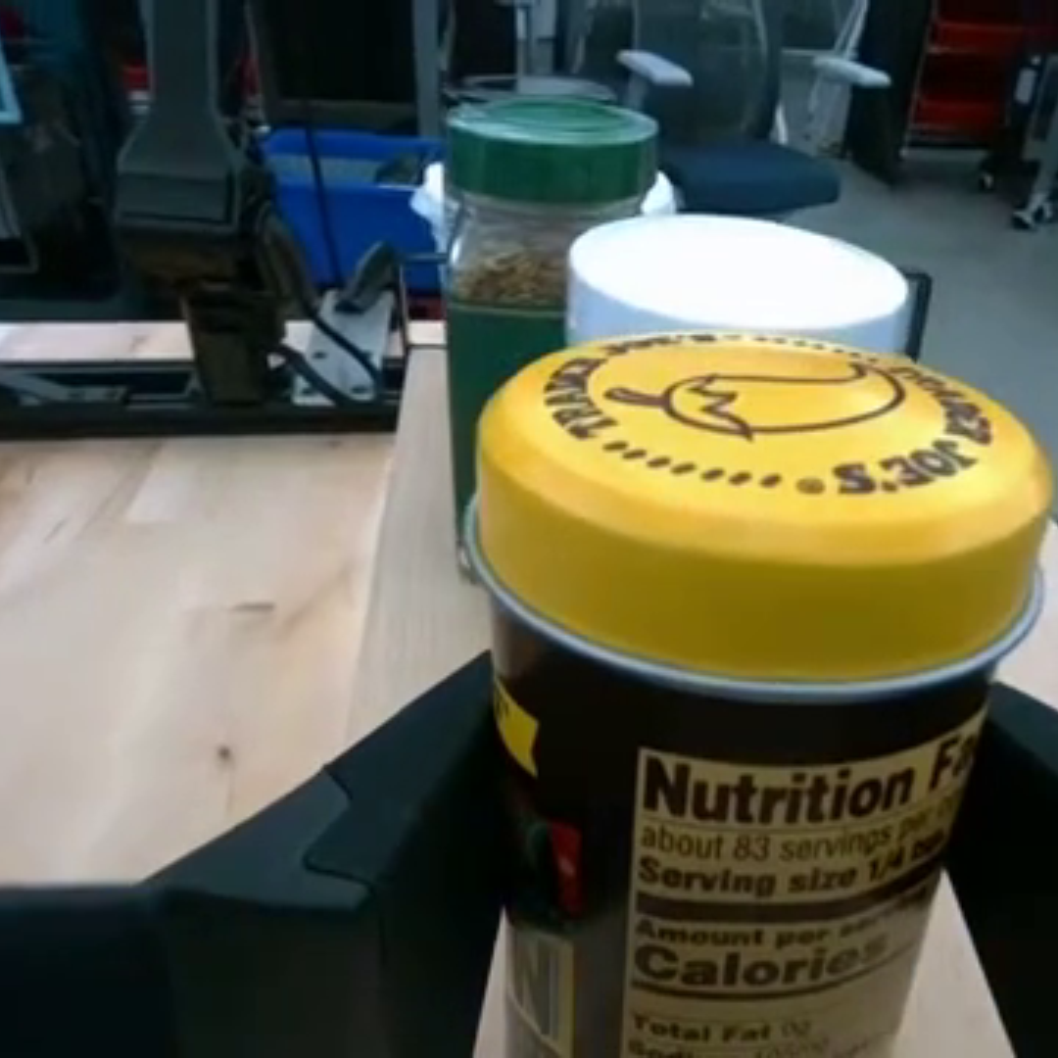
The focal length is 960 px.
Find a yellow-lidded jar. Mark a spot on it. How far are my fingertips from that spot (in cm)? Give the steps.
Where the fingertips would meet: pixel (733, 698), depth ≈ 10.9 cm
Yellow-lidded jar: pixel (756, 530), depth ≈ 6.5 cm
Ahead = object depth - fingertip depth = 6.5 - 10.9 = -4.4 cm
Right of the fingertips ≈ -0.3 cm
Down from the fingertips ≈ -1.9 cm
Total distance = √(ahead² + right² + down²) = √((-4.4)² + (-0.3)² + (-1.9)²) = 4.8 cm
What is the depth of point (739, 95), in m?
2.819
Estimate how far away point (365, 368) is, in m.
0.625
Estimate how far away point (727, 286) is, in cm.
11.9
